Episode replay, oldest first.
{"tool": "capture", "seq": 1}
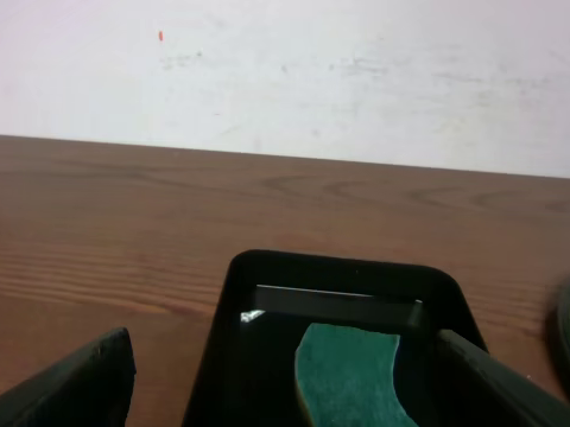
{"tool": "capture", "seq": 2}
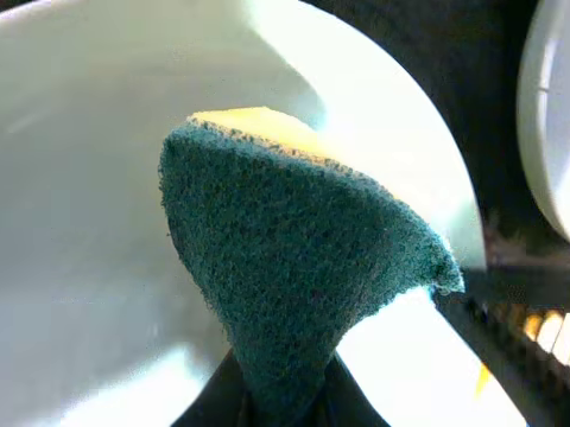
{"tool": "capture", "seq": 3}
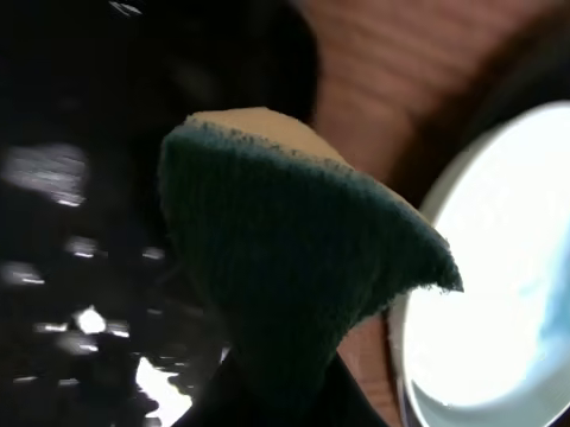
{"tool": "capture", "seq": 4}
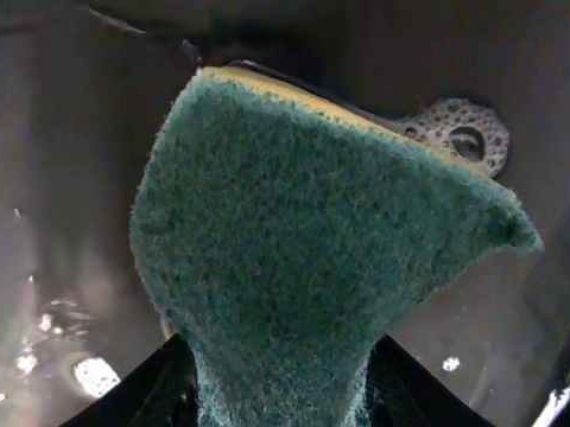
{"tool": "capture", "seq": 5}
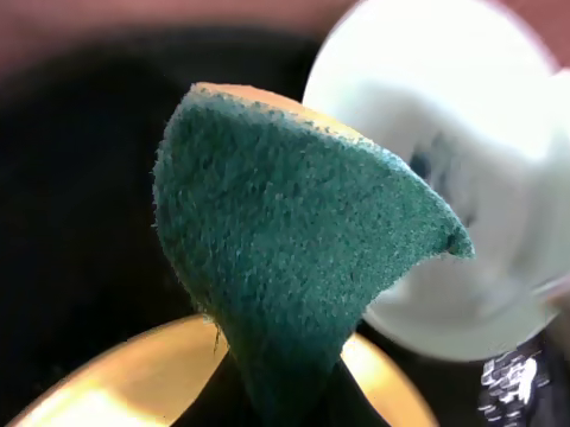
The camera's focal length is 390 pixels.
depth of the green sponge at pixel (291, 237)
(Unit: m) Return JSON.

{"answer_m": 0.068}

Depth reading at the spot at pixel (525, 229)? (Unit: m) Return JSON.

{"answer_m": 0.227}

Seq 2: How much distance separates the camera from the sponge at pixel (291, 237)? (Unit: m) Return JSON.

{"answer_m": 0.061}

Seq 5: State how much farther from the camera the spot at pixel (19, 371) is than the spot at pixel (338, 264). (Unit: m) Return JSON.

{"answer_m": 0.048}

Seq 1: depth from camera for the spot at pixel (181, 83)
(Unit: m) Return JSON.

{"answer_m": 0.562}

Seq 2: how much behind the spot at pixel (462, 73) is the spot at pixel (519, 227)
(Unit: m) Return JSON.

{"answer_m": 0.027}

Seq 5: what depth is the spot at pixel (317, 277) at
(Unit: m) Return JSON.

{"answer_m": 0.069}

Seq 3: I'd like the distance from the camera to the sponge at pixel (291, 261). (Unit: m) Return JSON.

{"answer_m": 0.068}

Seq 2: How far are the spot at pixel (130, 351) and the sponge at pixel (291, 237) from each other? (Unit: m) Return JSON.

{"answer_m": 0.083}

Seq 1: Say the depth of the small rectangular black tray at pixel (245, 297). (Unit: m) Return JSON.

{"answer_m": 0.322}

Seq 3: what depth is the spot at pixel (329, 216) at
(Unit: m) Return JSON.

{"answer_m": 0.066}

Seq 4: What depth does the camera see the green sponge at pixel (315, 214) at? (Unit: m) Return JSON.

{"answer_m": 0.070}

